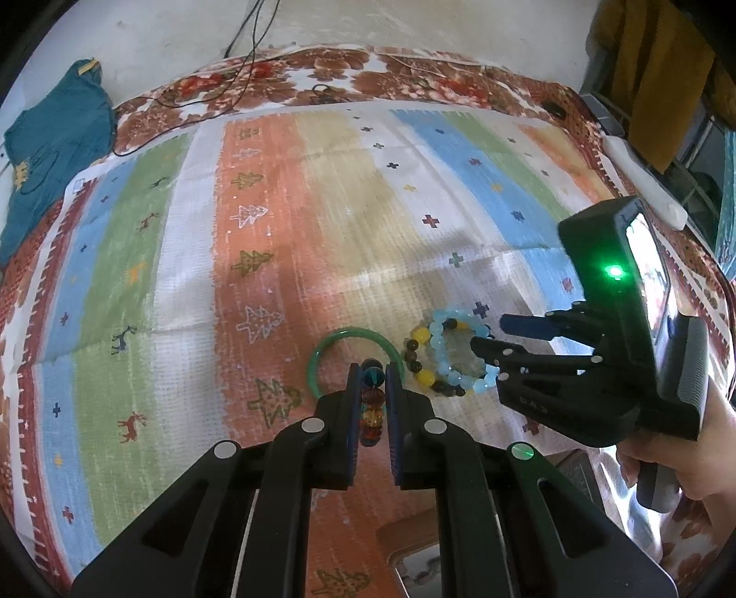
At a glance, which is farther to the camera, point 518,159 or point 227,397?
point 518,159

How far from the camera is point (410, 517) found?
0.158m

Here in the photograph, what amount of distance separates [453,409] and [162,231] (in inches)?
13.85

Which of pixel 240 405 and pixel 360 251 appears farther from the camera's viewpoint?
pixel 360 251

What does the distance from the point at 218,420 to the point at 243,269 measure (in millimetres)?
137

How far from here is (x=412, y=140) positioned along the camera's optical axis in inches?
15.61

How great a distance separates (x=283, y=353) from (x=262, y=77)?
0.674 metres

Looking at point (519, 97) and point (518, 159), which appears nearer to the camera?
point (518, 159)

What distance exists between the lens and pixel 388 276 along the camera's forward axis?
255 mm

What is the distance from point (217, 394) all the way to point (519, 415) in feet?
0.800

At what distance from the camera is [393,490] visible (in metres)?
0.169

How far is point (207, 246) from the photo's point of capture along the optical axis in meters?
0.251

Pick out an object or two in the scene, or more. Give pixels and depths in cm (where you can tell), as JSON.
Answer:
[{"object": "teal cloth", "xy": [50, 152]}, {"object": "striped blanket", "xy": [258, 221], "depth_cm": 27.4}, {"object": "multicoloured bead bracelet", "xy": [371, 405]}]

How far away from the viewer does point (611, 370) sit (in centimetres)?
9.5

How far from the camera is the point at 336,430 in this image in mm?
77

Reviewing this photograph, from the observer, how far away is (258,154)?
0.335 meters

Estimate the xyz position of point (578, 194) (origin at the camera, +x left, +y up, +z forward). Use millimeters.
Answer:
(-403, 213, 417)

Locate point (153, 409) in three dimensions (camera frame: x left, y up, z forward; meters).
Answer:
(0.177, -0.085, 0.165)
